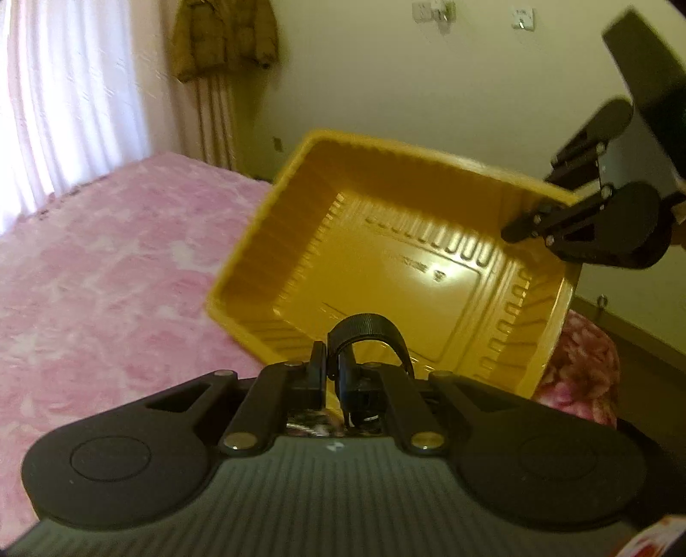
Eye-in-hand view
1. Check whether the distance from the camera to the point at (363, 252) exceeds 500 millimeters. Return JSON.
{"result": false}
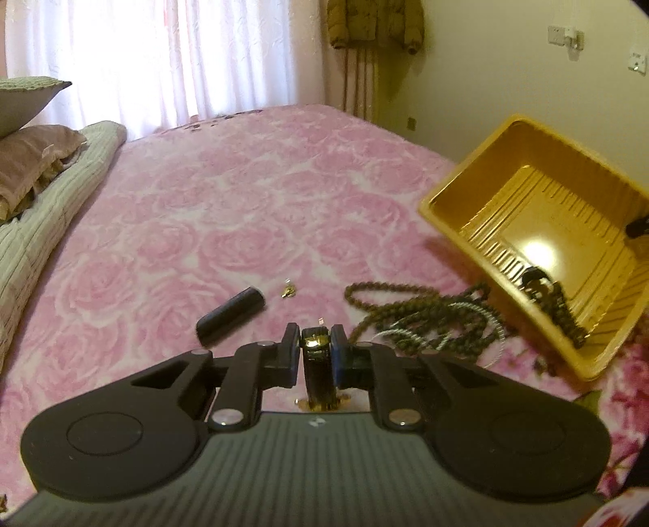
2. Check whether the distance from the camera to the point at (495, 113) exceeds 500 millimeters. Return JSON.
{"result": true}
